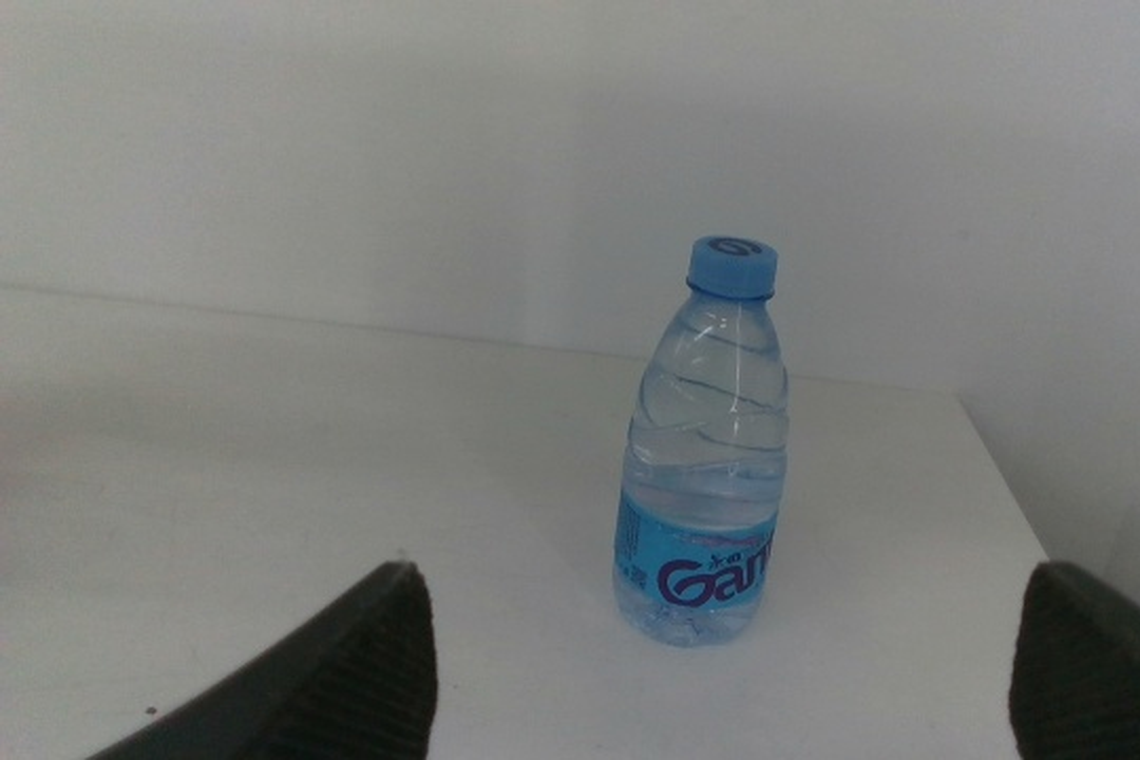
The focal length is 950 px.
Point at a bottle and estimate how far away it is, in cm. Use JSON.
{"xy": [706, 452], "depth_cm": 35.4}
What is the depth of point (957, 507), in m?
0.531
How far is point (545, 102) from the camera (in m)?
0.576
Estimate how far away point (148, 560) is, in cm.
40.2
